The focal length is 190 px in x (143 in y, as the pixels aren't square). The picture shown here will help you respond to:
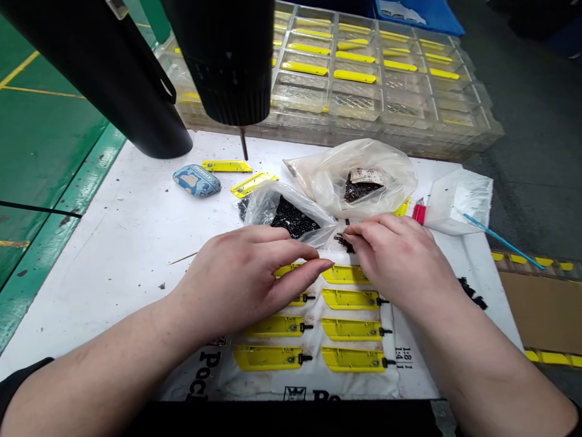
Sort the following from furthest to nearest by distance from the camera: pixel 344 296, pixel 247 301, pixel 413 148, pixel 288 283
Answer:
pixel 413 148 > pixel 344 296 > pixel 288 283 > pixel 247 301

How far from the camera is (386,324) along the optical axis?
24.8 centimetres

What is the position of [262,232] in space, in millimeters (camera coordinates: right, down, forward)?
(-25, 16, 165)

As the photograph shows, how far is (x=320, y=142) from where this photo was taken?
368mm

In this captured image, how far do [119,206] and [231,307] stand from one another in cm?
25.5

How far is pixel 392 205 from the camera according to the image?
289mm

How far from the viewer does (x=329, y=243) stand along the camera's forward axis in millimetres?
281

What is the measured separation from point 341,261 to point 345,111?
0.31m

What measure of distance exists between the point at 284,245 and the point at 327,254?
0.446ft

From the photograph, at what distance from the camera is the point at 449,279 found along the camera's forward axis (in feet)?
0.62

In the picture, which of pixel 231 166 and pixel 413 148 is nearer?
pixel 231 166

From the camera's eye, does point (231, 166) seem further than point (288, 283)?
Yes

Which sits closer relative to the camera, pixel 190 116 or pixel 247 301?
pixel 247 301

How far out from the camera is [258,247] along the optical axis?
0.14 metres

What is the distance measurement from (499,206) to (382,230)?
196.4 cm

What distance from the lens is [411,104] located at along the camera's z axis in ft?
1.13

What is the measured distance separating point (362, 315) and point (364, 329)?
0.02 m

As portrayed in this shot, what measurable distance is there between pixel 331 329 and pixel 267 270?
17.5cm

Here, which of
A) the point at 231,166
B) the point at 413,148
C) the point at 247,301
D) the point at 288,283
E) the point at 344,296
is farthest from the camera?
the point at 413,148

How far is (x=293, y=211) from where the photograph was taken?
286 mm

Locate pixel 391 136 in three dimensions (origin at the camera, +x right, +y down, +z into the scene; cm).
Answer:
(17.3, -18.7, 34.2)

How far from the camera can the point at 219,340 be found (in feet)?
0.69

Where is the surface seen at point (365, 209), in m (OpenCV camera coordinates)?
(0.102, -0.017, 0.270)
